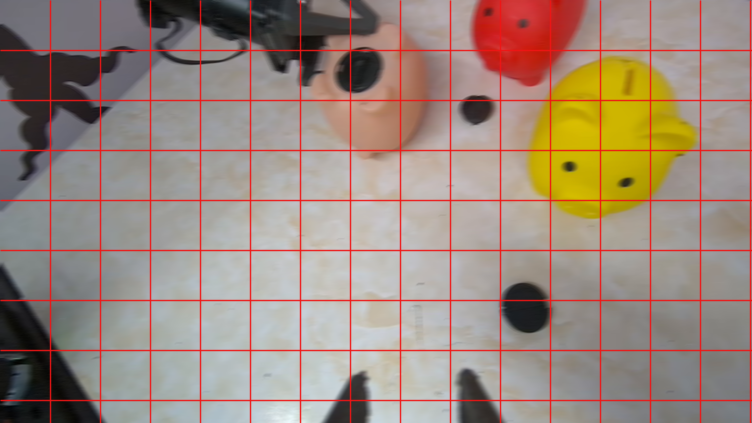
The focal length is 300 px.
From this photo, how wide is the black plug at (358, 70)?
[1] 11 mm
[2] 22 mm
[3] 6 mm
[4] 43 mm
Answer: 4
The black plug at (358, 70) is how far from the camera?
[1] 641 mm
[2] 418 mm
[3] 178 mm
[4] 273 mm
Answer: 4
